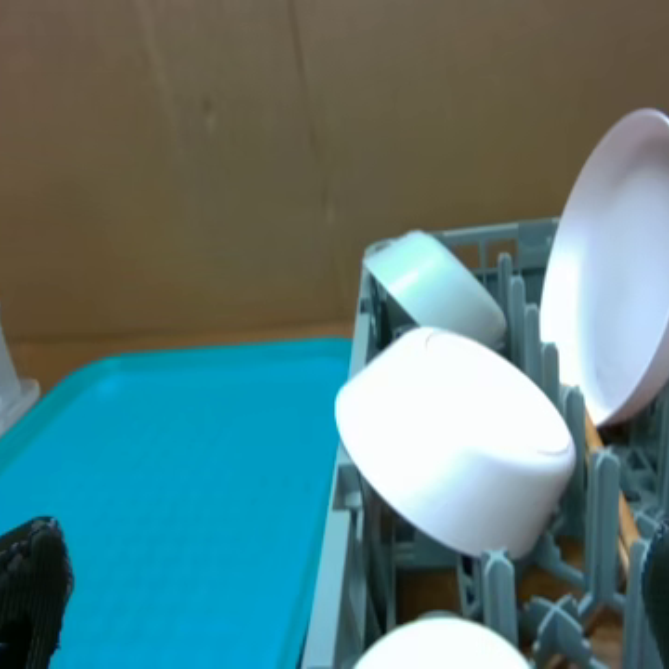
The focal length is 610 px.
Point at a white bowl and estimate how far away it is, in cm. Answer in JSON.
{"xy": [452, 426], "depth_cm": 24.4}
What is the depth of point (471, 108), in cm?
54.8
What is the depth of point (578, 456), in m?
0.305
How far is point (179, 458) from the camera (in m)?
0.458
